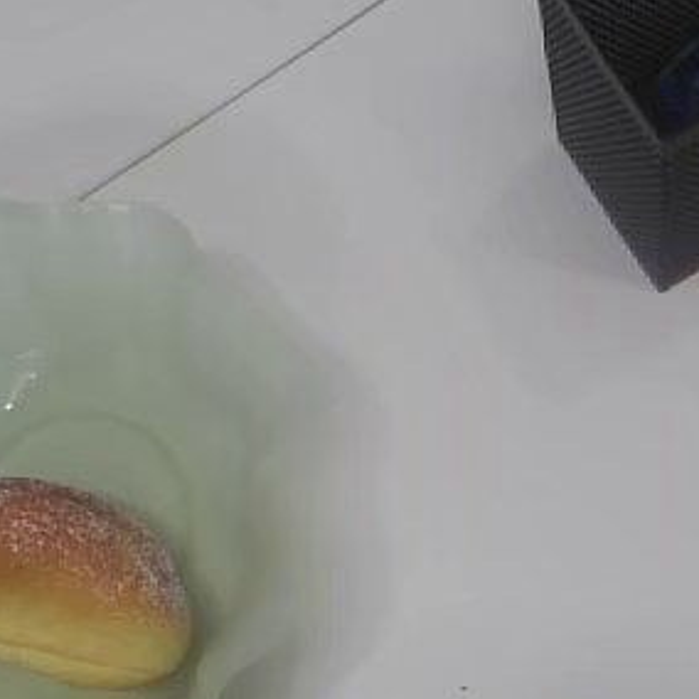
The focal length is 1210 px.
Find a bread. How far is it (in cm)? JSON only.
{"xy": [25, 572], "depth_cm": 37.8}
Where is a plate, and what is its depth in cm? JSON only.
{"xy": [52, 343], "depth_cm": 44.6}
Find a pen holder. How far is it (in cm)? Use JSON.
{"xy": [685, 185], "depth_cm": 33.7}
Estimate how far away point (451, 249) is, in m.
0.434
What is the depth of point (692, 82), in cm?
40.9
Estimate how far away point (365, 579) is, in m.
0.416
